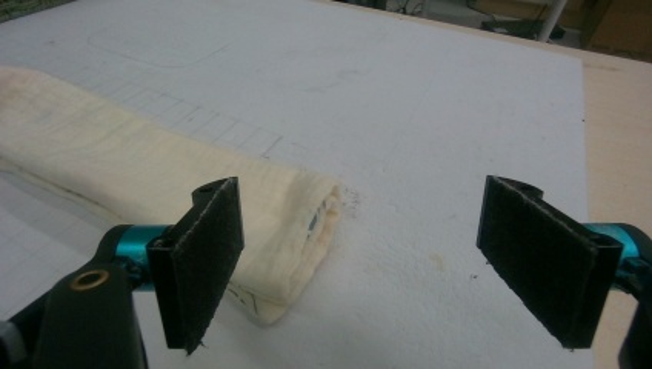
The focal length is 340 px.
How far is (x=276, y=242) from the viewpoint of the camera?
153 mm

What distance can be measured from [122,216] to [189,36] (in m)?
0.264

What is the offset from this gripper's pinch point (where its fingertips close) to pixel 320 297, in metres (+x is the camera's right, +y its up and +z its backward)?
(-0.011, -0.047, -0.044)

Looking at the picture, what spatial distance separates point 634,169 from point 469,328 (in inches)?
7.06

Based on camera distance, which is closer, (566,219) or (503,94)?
(566,219)

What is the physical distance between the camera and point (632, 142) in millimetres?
244

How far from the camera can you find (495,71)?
12.33 inches

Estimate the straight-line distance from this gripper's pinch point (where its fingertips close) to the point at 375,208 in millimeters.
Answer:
85

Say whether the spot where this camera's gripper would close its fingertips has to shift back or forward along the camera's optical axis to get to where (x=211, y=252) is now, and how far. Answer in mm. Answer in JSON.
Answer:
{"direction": "back", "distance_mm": 31}

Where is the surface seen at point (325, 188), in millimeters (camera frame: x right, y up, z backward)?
(0, -2, -169)

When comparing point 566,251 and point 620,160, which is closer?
point 566,251

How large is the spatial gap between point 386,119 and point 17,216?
240 mm

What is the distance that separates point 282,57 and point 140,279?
293 millimetres

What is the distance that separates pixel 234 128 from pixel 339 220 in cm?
11.2

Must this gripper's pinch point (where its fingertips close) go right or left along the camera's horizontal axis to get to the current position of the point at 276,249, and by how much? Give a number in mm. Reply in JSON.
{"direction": "left", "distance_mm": 31}

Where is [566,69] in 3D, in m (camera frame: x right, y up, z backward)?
(0.232, 0.110, -0.319)

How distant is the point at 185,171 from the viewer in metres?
0.189

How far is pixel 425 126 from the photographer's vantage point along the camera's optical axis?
0.821 feet

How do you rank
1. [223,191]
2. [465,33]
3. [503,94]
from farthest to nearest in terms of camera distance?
1. [465,33]
2. [503,94]
3. [223,191]

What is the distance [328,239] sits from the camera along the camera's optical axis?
0.174m

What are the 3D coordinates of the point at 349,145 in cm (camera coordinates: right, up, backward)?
(1.7, 2.7, -23.3)

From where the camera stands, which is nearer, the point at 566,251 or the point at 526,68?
the point at 566,251

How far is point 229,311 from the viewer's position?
0.151 m

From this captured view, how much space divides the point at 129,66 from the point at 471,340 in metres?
0.343

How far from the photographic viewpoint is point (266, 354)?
0.455ft

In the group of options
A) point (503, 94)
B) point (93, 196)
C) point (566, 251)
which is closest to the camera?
point (566, 251)

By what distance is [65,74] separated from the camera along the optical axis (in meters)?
0.297
